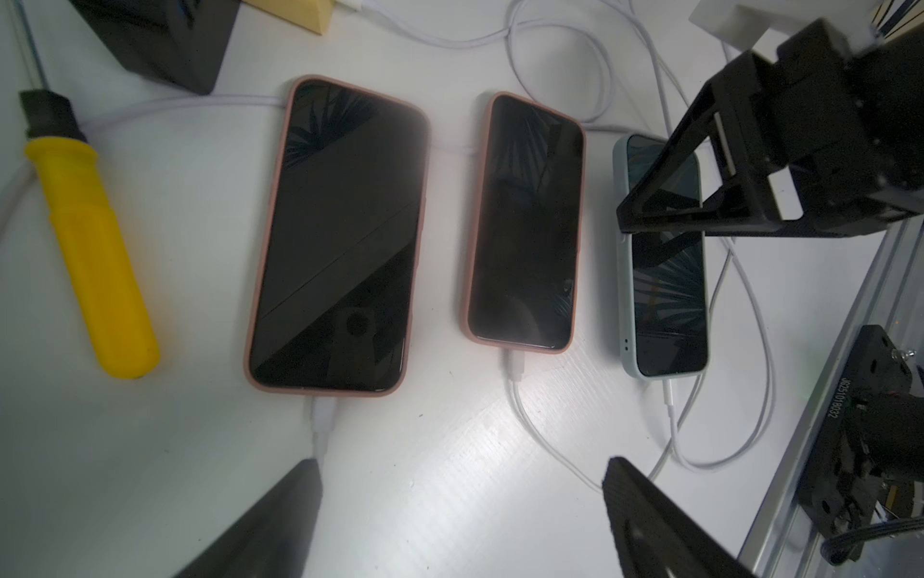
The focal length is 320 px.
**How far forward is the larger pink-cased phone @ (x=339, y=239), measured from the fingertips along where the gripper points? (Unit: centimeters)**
9.1 centimeters

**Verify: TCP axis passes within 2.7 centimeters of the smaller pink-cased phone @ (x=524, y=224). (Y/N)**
N

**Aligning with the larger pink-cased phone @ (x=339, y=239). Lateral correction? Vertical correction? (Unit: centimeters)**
6.0 centimeters left; 3.5 centimeters up

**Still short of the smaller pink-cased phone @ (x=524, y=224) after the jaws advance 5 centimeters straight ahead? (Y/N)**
Y

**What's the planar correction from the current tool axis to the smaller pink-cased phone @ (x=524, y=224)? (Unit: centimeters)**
3.9 centimeters right; 3.0 centimeters up

